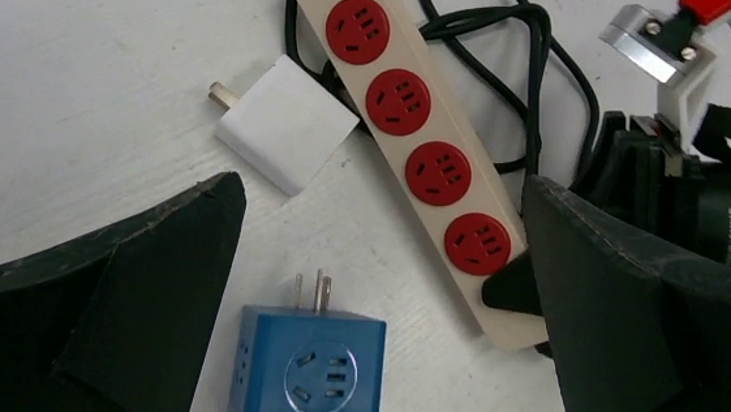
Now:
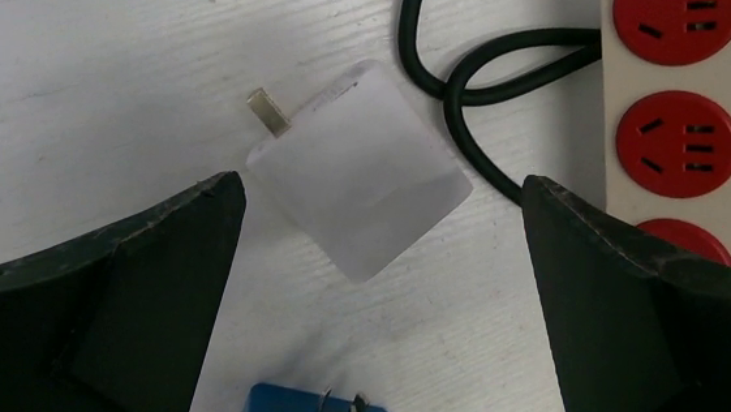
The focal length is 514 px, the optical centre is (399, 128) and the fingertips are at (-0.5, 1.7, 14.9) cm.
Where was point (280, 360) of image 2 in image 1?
[263, 284]
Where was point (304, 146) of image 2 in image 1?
[251, 113]
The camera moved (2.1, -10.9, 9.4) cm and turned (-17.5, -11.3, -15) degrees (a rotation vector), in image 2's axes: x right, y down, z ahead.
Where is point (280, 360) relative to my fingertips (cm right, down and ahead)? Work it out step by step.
Same point in image 1: (263, 284)
Lens distortion: small
Corrected for the turn = (263, 284) rotated by (17.5, 11.3, 15) degrees = (357, 97)
Disparity in y = 97 - 360 = -263 px
Pixels from centre = 97 - 128 = -31 px
Depth = (focal length * move down - pixels from centre * move ahead) / disparity = (514 * (-10.9) - (-31) * 9.4) / (-263) = (-5602.6 - (-291.4)) / (-263) = -5311.2 / (-263) = 20.2 cm
Right of the camera = (x - centre x) * depth / focal length = (280 - 399) * 20.2 / 514 = -4.7 cm
Down from the camera = (y - centre y) * depth / focal length = (360 - 128) * 20.2 / 514 = 9.1 cm
From the fingertips = (right, down, depth) - fingertips = (-4.7, 9.1, 20.2) - (-0.5, 1.7, 14.9) = (-4.2, 7.4, 5.3) cm
Between the fingers? no
